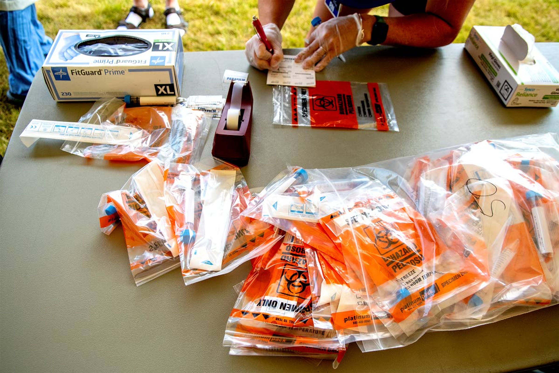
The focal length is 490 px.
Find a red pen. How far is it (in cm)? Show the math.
Location: (261, 34)
Edges: (252, 15), (272, 53)
Size in pixels = sqrt((272 - 252)^2 + (53 - 15)^2) = 43 px
Actual size ≈ 7.8 cm
Depth = focal length * actual size / size in pixels = 490 * 7.8 / 43 = 88.9 cm
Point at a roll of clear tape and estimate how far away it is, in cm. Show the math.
Location: (235, 107)
Edges: (231, 130), (239, 81)
Size in pixels = sqrt((239 - 231)^2 + (130 - 81)^2) = 50 px
Actual size ≈ 7.6 cm
Depth = focal length * actual size / size in pixels = 490 * 7.6 / 50 = 74.5 cm
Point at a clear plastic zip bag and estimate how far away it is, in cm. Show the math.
Location: (151, 136)
Edges: (65, 141), (206, 133)
Size in pixels = sqrt((206 - 65)^2 + (141 - 133)^2) = 141 px
Actual size ≈ 23.5 cm
Depth = focal length * actual size / size in pixels = 490 * 23.5 / 141 = 81.7 cm
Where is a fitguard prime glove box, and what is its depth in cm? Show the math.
Location: (114, 64)
Edges: (42, 67), (182, 60)
Size in pixels = sqrt((182 - 42)^2 + (67 - 60)^2) = 140 px
Actual size ≈ 23.7 cm
Depth = focal length * actual size / size in pixels = 490 * 23.7 / 140 = 83.0 cm
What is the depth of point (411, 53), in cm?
99.5
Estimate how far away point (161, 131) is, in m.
0.808
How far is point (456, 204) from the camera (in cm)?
66.5
